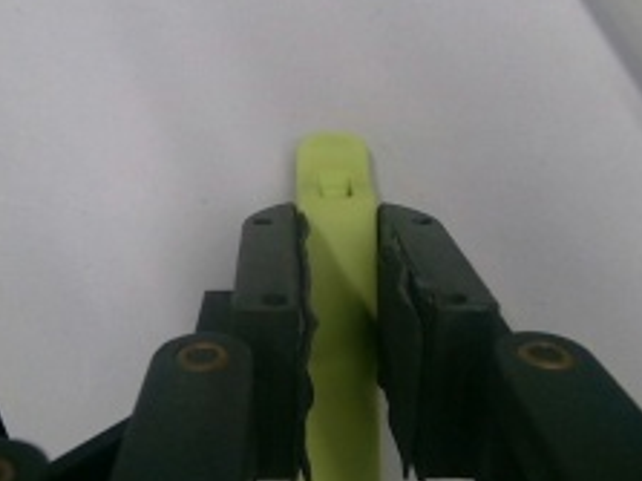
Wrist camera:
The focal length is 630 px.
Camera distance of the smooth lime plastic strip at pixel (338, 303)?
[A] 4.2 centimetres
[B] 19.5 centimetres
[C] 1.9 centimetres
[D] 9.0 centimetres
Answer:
D
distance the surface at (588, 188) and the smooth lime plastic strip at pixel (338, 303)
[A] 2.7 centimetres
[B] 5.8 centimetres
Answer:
B
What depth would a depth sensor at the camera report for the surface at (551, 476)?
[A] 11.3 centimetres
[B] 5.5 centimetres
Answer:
B
